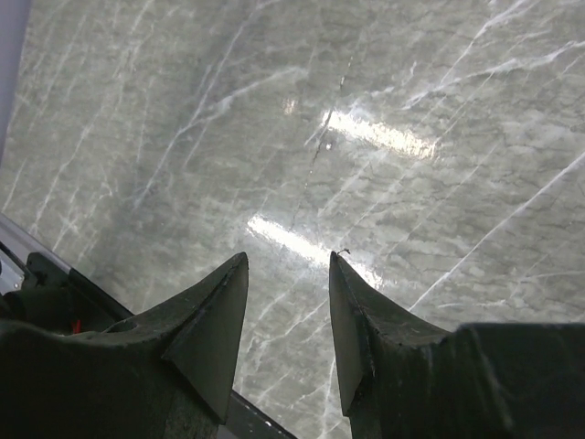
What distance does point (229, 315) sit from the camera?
0.112m

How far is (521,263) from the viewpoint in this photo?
0.245 metres

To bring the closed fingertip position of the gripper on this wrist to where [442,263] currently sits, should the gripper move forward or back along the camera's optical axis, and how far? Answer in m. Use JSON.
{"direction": "forward", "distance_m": 0.119}

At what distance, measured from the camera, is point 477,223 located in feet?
0.844

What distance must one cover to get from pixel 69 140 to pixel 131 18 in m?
0.178

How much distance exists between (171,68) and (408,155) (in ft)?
0.900

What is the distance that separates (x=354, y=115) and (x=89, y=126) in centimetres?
35.1

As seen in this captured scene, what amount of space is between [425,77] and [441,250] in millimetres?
132

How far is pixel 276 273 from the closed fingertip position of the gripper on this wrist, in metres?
0.187

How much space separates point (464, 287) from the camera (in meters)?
0.262

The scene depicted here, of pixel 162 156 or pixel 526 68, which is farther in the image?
pixel 162 156

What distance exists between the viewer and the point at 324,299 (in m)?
0.312

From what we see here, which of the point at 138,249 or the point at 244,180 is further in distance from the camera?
the point at 138,249

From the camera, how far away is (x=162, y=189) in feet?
1.301

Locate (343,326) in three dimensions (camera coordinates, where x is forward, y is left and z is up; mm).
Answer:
(96, -12, -29)

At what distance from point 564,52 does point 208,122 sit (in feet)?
0.977

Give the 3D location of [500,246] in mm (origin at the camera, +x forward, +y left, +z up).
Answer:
(251, -141, -20)

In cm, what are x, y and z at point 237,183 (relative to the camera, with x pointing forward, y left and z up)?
(35.1, 6.1, 3.4)

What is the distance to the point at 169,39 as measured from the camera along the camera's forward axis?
15.31 inches

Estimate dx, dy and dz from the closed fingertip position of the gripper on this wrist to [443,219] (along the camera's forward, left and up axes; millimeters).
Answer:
(118, -113, 18)

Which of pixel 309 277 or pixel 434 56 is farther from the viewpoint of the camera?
pixel 309 277

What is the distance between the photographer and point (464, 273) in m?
0.261

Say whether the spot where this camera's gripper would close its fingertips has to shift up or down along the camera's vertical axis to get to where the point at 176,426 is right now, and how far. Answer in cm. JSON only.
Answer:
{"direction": "down", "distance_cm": 2.5}

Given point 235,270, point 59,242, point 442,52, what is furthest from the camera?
point 59,242

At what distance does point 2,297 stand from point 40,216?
135 mm

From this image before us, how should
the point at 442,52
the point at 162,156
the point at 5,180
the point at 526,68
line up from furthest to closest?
the point at 5,180, the point at 162,156, the point at 442,52, the point at 526,68

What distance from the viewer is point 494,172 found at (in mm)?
252
